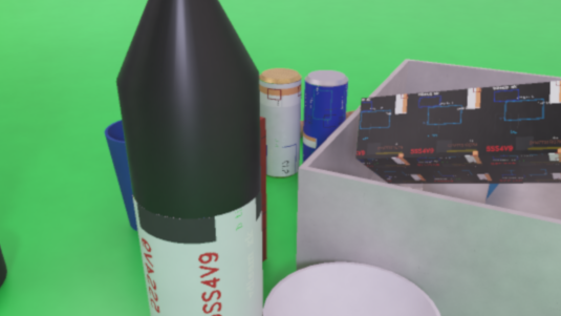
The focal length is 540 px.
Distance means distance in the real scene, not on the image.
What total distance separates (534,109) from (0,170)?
25.77 inches

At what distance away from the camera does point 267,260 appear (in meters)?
0.55

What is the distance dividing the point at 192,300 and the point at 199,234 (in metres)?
0.05

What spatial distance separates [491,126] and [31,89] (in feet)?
2.89

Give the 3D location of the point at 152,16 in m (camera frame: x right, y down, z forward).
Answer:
(-0.071, -0.078, 0.305)

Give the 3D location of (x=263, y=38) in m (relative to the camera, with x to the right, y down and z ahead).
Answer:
(-0.044, -0.302, 1.397)

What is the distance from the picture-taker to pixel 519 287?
0.43 meters

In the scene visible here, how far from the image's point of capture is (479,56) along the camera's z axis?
4.085 feet

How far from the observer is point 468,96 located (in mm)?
464

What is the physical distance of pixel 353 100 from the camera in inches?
38.73

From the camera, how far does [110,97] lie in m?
1.00

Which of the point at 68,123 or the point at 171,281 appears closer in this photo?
the point at 171,281

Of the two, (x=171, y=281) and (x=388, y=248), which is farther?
(x=388, y=248)

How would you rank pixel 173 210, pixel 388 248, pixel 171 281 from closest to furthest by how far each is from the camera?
pixel 173 210
pixel 171 281
pixel 388 248

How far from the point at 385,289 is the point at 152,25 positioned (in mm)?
298

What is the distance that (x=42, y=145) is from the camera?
0.80 meters

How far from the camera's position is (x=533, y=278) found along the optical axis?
42.0cm
